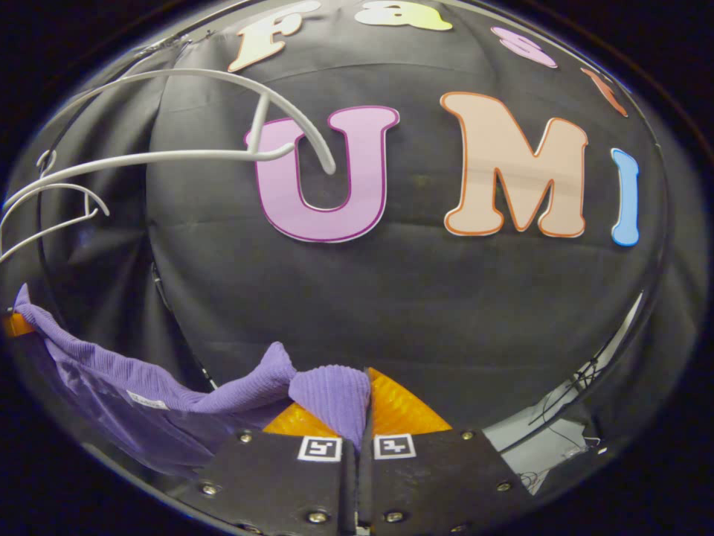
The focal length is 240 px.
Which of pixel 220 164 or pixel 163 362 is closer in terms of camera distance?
pixel 220 164

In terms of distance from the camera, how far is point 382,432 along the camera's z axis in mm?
72

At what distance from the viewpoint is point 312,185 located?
0.413 meters

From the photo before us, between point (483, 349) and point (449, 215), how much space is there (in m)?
0.355

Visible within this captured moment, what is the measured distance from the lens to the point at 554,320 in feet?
1.359

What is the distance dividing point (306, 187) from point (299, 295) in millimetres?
248

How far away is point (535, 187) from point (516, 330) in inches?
13.87

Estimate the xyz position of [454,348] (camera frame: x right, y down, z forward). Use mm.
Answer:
(219, 204, 476)

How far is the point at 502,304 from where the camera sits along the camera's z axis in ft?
1.388

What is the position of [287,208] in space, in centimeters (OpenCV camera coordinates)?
(-13.2, -12.8, 42.8)

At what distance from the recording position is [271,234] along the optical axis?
1.466 ft

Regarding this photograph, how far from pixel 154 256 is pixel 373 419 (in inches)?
27.90

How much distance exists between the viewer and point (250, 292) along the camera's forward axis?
1.623 feet

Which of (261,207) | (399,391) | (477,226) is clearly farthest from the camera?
(261,207)

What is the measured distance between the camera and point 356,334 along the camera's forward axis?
0.495 meters

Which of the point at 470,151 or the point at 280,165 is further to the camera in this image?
the point at 280,165

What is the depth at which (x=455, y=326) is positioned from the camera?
1.498ft
